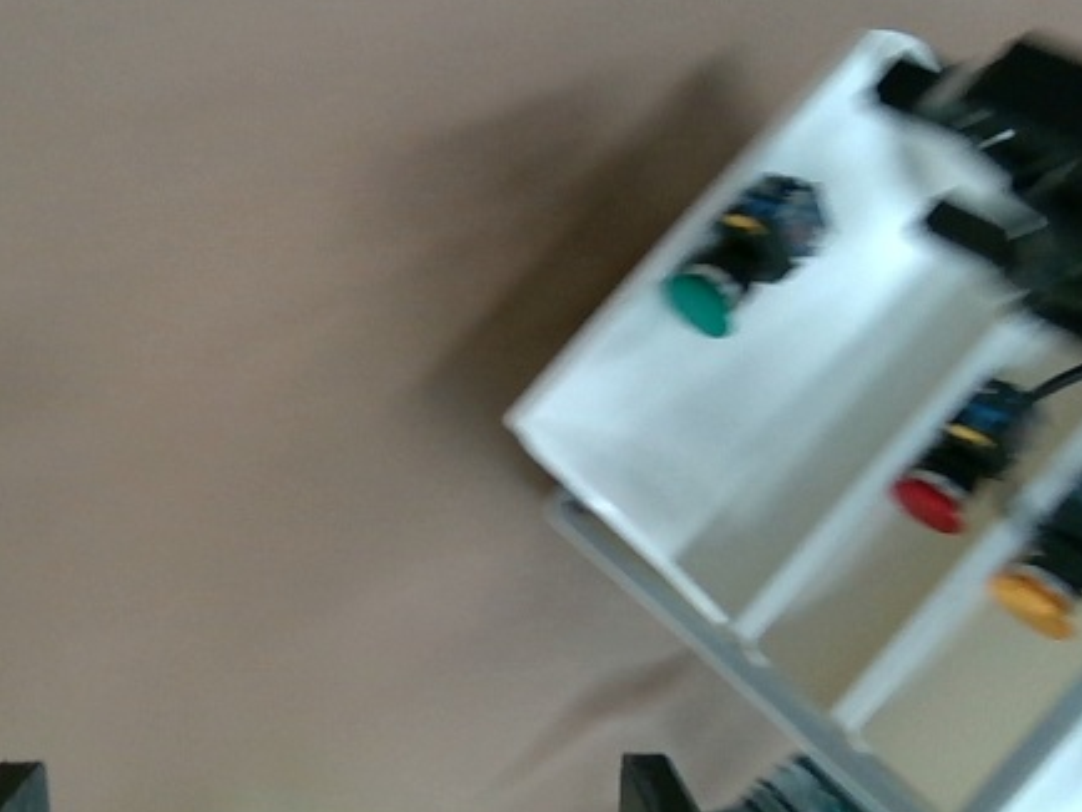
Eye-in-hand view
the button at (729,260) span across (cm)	4.1
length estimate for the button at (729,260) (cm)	8.6
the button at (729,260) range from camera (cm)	45.7
